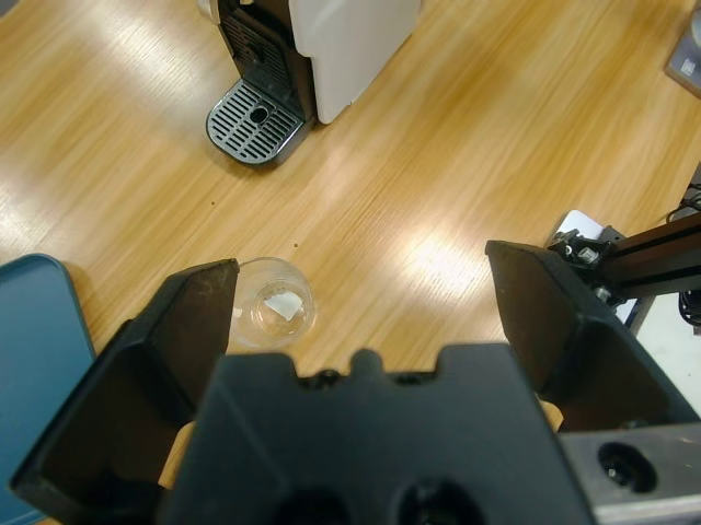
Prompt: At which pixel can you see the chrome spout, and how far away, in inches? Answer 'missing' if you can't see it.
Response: missing

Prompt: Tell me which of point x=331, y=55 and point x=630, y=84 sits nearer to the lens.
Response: Point x=331, y=55

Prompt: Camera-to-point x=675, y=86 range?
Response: 15.9 inches

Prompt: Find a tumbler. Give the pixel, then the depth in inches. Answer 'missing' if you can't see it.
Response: x=275, y=315, 13.0 inches

